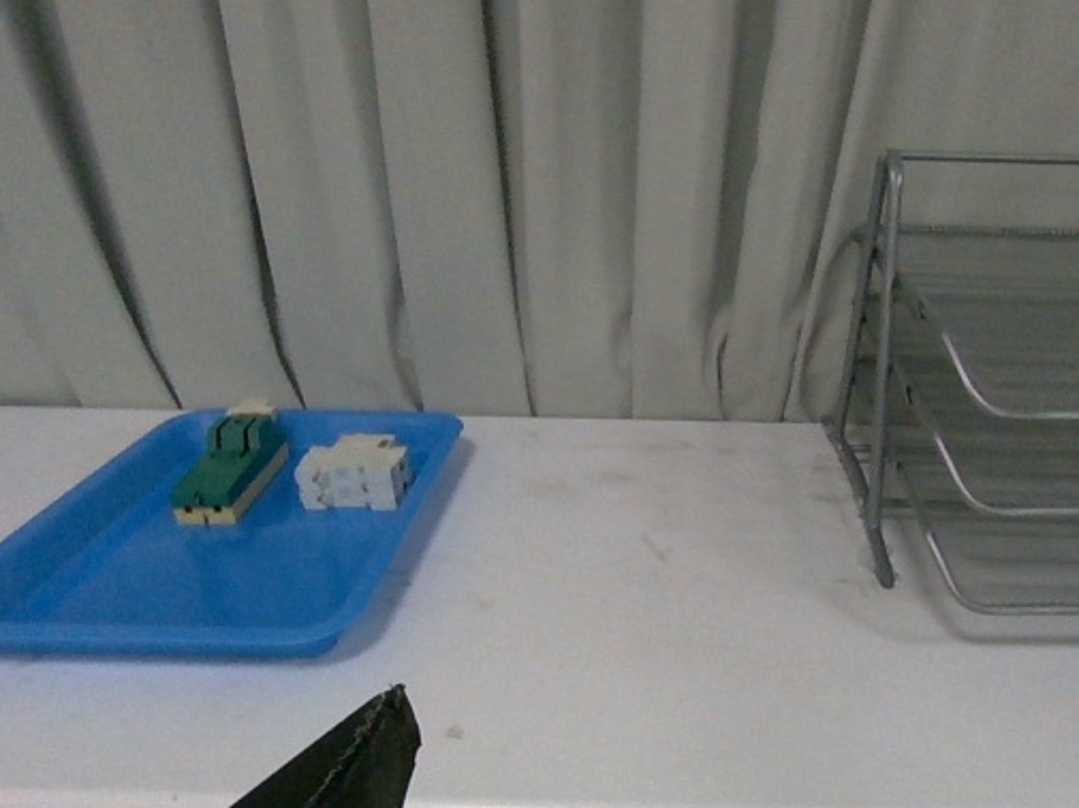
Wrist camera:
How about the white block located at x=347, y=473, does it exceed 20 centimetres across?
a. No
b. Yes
a
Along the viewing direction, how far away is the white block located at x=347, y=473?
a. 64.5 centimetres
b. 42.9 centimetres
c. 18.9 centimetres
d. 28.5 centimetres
a
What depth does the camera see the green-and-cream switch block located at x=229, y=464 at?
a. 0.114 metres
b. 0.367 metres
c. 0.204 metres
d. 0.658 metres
d
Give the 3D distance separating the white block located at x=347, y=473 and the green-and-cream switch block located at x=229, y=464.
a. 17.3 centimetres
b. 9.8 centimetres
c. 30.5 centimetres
b
